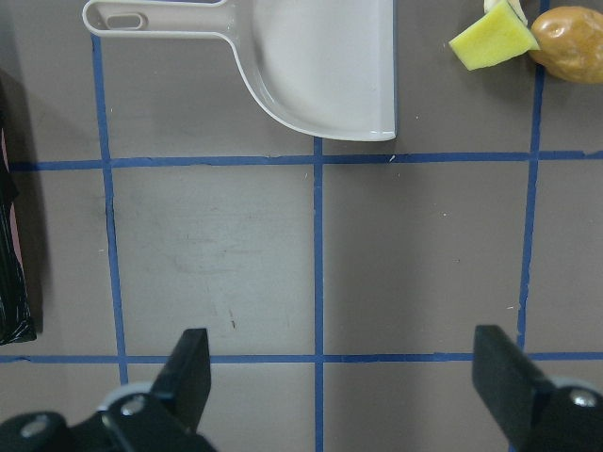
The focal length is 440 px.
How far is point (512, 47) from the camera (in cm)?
42.1
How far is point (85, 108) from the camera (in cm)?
48.4
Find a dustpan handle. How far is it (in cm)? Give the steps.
Position in the image: (107, 18)
Endpoints: (83, 19), (234, 19)
Apparent span = 234 - 83 = 151 px
Real span ≈ 13.0 cm
Distance from the camera = focal length * real span / apparent span = 440 * 13.0 / 151 = 37.9 cm
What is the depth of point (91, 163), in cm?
49.3
